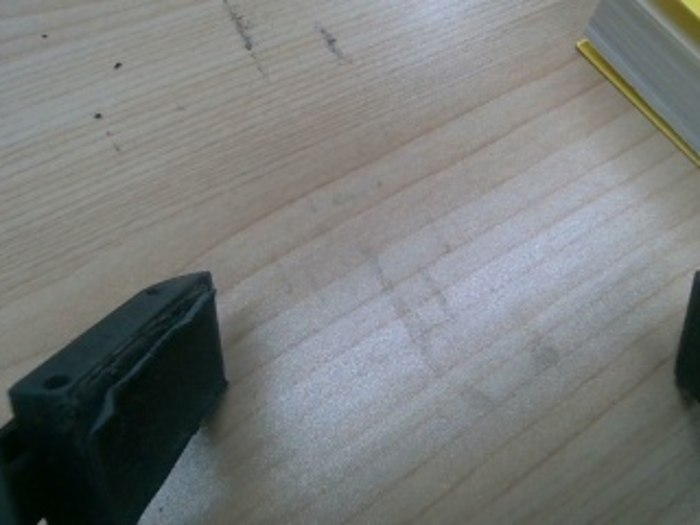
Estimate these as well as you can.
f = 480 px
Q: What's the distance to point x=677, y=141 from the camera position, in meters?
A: About 0.111 meters from the camera.
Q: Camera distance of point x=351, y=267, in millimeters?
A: It's about 108 millimeters away.
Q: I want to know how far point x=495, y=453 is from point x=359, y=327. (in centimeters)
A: Approximately 3.7 centimeters.
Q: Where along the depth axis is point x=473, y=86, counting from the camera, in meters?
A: 0.126 meters or so.
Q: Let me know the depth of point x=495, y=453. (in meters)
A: 0.090 meters.
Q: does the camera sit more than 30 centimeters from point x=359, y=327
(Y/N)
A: N.
